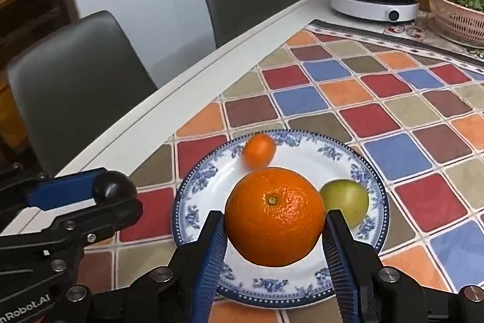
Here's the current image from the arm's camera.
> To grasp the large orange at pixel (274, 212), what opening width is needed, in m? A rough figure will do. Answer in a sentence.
The large orange at pixel (274, 212) is approximately 0.04 m in width.
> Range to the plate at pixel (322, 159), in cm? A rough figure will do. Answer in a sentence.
Looking through the camera, the plate at pixel (322, 159) is about 34 cm away.
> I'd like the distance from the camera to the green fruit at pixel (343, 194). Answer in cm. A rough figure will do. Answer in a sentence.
The distance between the lens and the green fruit at pixel (343, 194) is 26 cm.
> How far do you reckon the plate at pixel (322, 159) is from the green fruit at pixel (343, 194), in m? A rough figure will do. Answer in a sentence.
Going straight from the plate at pixel (322, 159) to the green fruit at pixel (343, 194) covers 0.09 m.
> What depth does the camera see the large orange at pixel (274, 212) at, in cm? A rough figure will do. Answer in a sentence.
The estimated depth of the large orange at pixel (274, 212) from the camera is 10 cm.
